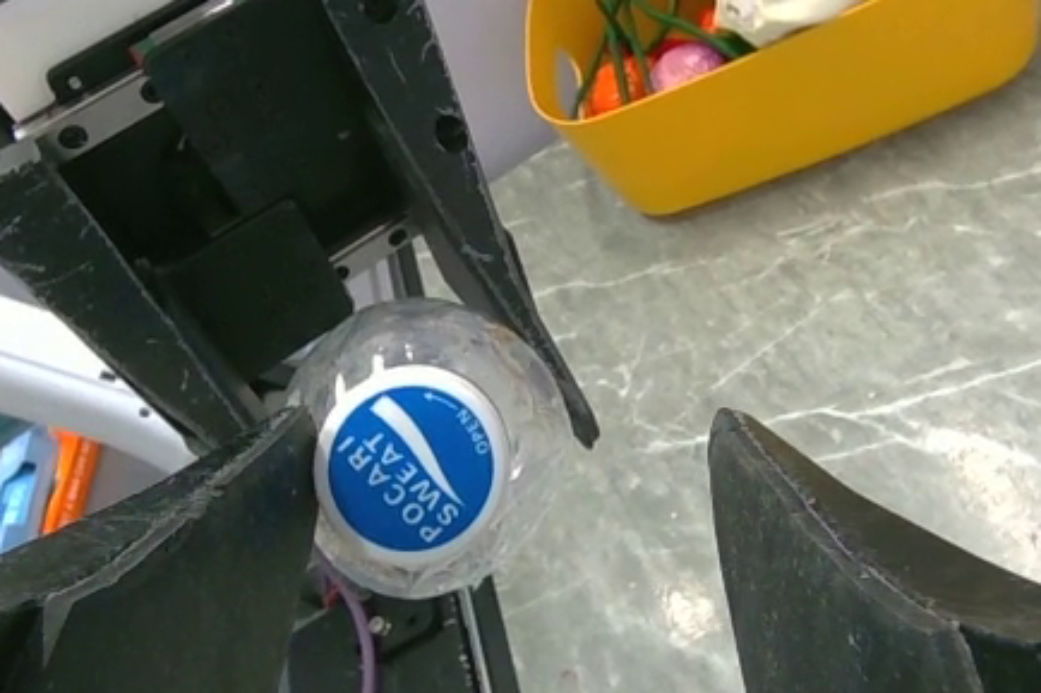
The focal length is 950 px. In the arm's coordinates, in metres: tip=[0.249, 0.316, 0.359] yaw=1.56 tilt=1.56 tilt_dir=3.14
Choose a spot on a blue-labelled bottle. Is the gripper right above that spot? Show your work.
Blue-labelled bottle: at (440, 416)
Going straight down, the gripper lands at: (511, 432)
Gap right in the image ≈ -0.009 m
Gap up in the image ≈ 0.002 m
Image right, in the arm's axes = (cos(yaw), sin(yaw)) = (cos(1.56), sin(1.56)) = (0.011, 1.000)
Image up, in the arm's axes = (-sin(yaw), cos(yaw)) = (-1.000, 0.011)
Move = gap right × image right + gap up × image up = -0.009 × (0.011, 1.000) + 0.002 × (-1.000, 0.011) = (-0.002, -0.009) m
Target = tip + move = (0.249, 0.316) + (-0.002, -0.009) = (0.247, 0.307) m
Distance to move = √((-0.002)² + (-0.009)²) = 0.009 m
Lined up (within 0.02 m)? 0.009 < 0.02, so yes
